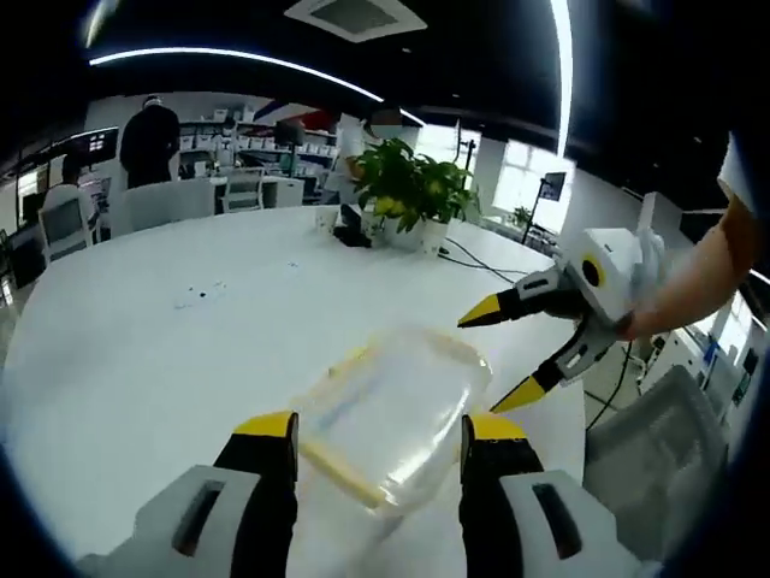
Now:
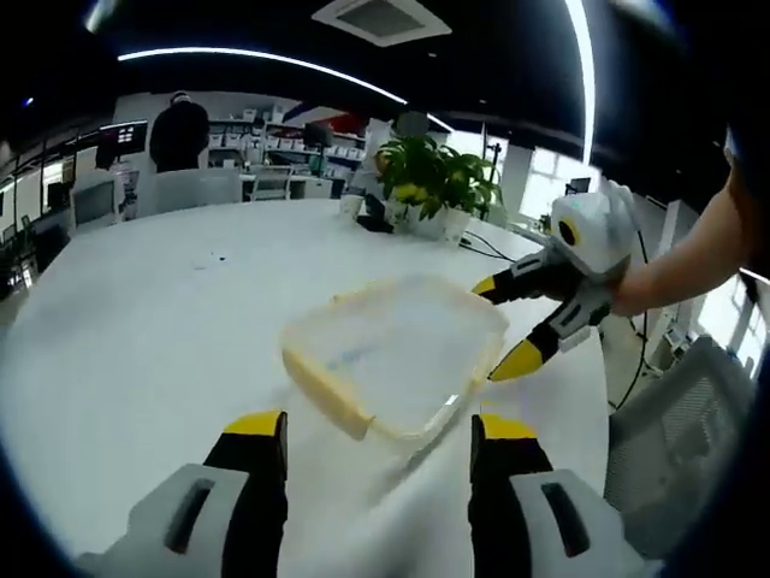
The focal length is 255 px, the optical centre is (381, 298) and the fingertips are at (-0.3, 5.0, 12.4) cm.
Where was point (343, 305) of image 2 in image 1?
[338, 375]
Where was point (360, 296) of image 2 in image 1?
[351, 361]
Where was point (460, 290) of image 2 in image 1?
[444, 339]
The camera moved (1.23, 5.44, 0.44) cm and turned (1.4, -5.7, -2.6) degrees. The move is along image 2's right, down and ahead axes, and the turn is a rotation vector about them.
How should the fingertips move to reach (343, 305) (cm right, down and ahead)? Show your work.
Same point in image 1: (338, 375)
Lens distortion: small
Corrected for the turn = (338, 375) rotated by (-1.4, 5.7, 2.6) degrees = (360, 379)
Disparity in y = 379 - 305 = 74 px
Pixels from centre = 379 - 298 = 81 px
Depth = (focal length × move down - pixels from centre × move ahead) / disparity = (255 × 5.44 - 81 × 0.44) / 74 = (1387.2 - 35.64) / 74 = 1351.56 / 74 = 18.3 cm
Right of the camera = (x - centre x) × depth / focal length = (343 - 381) × 18.3 / 255 = -2.7 cm
Down from the camera = (y - centre y) × depth / focal length = (305 - 298) × 18.3 / 255 = 0.5 cm
Offset = (right, down, depth) - fingertips = (-2.7, 0.5, 18.3) - (-0.3, 5.0, 12.4) = (-2.4, -4.5, 5.9) cm
Between the fingers? no
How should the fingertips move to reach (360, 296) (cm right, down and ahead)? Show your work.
Same point in image 1: (351, 361)
Lens distortion: small
Corrected for the turn = (351, 361) rotated by (-1.4, 5.7, 2.6) degrees = (373, 366)
Disparity in y = 366 - 296 = 70 px
Pixels from centre = 366 - 298 = 68 px
Depth = (focal length × move down - pixels from centre × move ahead) / disparity = (255 × 5.44 - 68 × 0.44) / 70 = (1387.2 - 29.92) / 70 = 1357.28 / 70 = 19.4 cm
Right of the camera = (x - centre x) × depth / focal length = (360 - 381) × 19.4 / 255 = -1.6 cm
Down from the camera = (y - centre y) × depth / focal length = (296 - 298) × 19.4 / 255 = -0.2 cm
Offset = (right, down, depth) - fingertips = (-1.6, -0.2, 19.4) - (-0.3, 5.0, 12.4) = (-1.3, -5.2, 7.0) cm
Between the fingers? no
